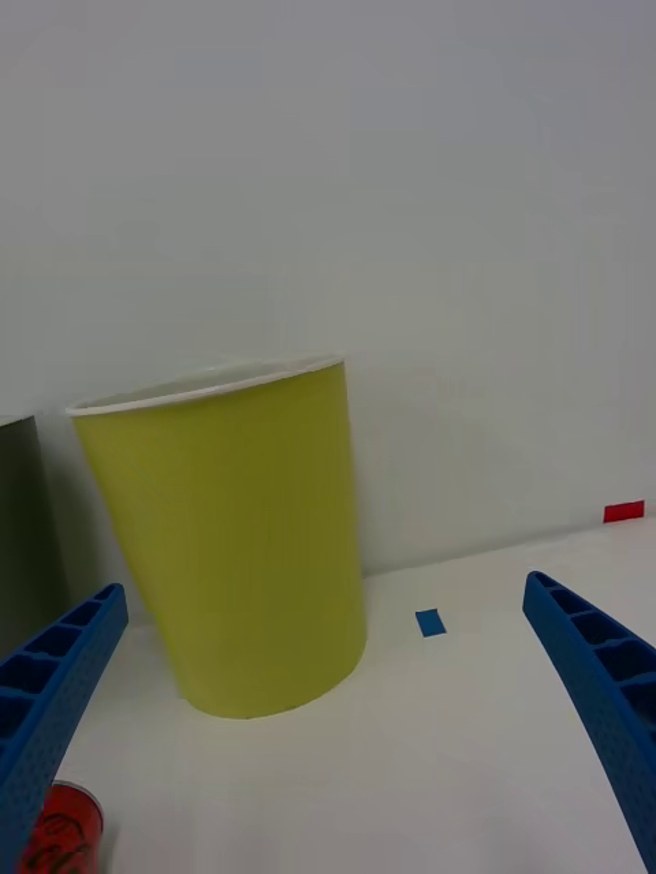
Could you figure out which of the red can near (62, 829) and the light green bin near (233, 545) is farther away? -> The light green bin
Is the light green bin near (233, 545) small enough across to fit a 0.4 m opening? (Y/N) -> Y
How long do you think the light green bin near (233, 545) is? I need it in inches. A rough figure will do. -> About 11 in
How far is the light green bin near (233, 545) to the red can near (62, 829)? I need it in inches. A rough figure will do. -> About 6 in
